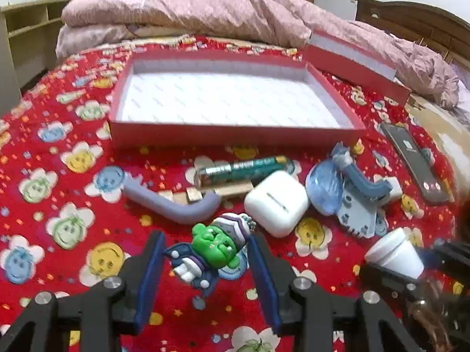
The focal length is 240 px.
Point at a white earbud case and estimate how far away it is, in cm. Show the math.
Location: (277, 202)
Opposite edges: (258, 184), (299, 221)
Span in the image = sqrt((299 - 258)^2 + (221 - 184)^2) = 55 px
True span: about 4.2 cm
Depth = focal length * true span / span in the image = 240 * 4.2 / 55 = 18.3 cm
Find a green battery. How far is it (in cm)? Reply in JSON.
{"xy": [242, 169], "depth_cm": 19.1}
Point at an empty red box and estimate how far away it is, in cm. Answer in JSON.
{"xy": [230, 97], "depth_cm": 29.2}
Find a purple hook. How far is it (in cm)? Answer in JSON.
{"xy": [171, 205], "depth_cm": 16.8}
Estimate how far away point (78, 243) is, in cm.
15.7
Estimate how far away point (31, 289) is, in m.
0.125
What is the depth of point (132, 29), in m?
0.664
